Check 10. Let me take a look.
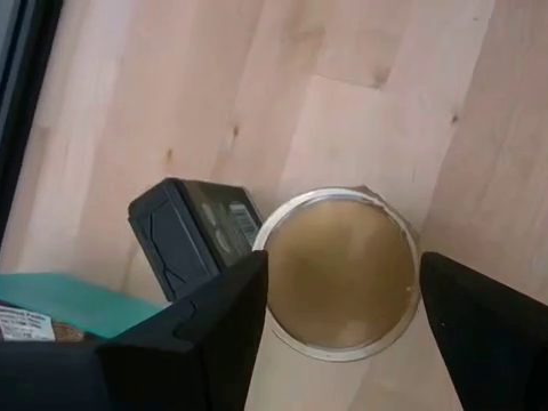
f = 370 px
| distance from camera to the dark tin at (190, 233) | 16.8 cm |
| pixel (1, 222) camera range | 30.7 cm |
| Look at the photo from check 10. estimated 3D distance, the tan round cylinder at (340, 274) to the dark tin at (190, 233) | 7.7 cm |
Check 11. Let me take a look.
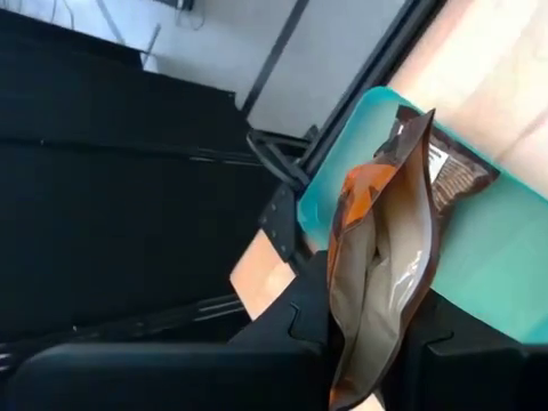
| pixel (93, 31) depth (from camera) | 326.3 cm |
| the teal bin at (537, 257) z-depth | 22.7 cm |
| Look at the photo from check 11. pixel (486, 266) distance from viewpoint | 24.9 cm |
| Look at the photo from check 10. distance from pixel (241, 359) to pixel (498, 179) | 18.6 cm |
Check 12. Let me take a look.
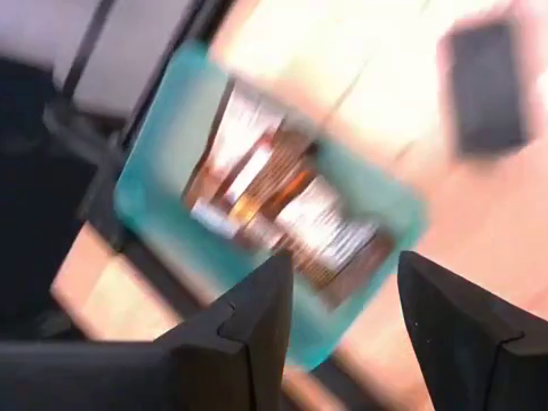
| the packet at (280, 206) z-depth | 25.4 cm |
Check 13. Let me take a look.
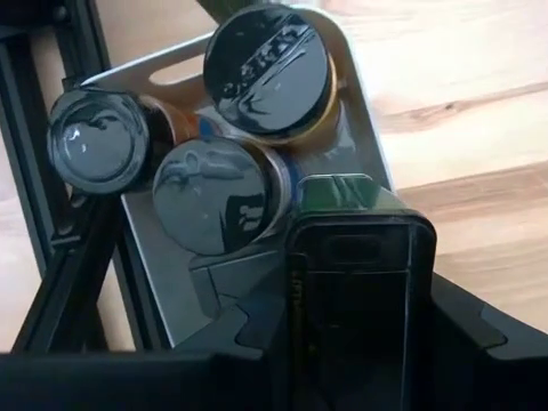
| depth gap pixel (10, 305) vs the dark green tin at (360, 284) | 22.4 cm |
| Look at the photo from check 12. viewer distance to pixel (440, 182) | 23.1 cm |
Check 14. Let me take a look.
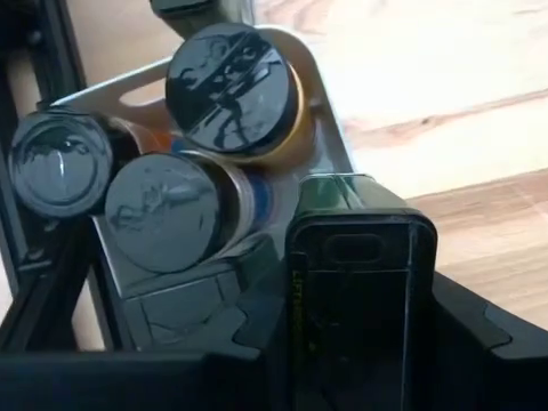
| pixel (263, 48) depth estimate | 12.8 cm |
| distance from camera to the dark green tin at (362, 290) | 7.5 cm |
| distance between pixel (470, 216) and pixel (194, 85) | 18.2 cm |
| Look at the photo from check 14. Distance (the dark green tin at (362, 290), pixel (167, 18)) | 15.2 cm |
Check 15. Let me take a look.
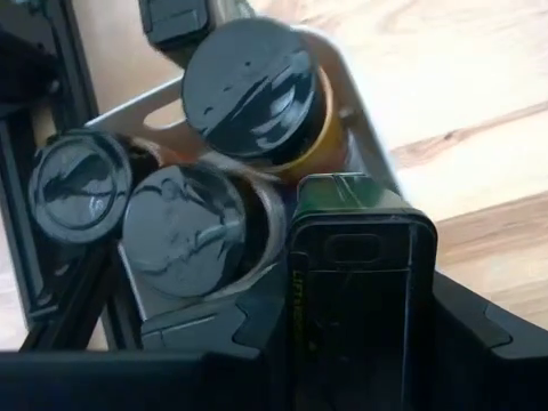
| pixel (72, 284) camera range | 20.6 cm |
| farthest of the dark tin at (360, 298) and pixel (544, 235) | Pixel (544, 235) |
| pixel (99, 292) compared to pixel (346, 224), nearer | Pixel (346, 224) |
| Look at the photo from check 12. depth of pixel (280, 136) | 23.2 cm |
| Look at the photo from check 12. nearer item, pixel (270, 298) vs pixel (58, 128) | Pixel (270, 298) |
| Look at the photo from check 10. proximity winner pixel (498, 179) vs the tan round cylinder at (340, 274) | The tan round cylinder at (340, 274) |
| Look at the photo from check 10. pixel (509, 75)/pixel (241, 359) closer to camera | Pixel (241, 359) |
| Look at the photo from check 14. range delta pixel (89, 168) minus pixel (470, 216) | -7.5 cm |
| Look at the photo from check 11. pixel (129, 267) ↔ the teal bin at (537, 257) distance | 88.6 cm |
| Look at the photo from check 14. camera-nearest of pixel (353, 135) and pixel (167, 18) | Pixel (167, 18) |
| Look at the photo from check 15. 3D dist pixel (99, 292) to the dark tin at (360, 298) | 18.8 cm |
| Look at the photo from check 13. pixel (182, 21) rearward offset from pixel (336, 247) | 17.5 cm |
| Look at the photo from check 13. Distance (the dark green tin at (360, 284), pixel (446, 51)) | 20.2 cm |
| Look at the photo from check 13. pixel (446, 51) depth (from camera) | 21.8 cm |
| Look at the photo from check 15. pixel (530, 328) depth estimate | 5.8 cm |
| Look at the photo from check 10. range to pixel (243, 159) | 24.7 cm |
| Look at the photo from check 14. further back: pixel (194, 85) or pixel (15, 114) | Pixel (15, 114) |
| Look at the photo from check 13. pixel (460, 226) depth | 22.6 cm |
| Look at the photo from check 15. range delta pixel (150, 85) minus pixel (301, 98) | 15.5 cm |
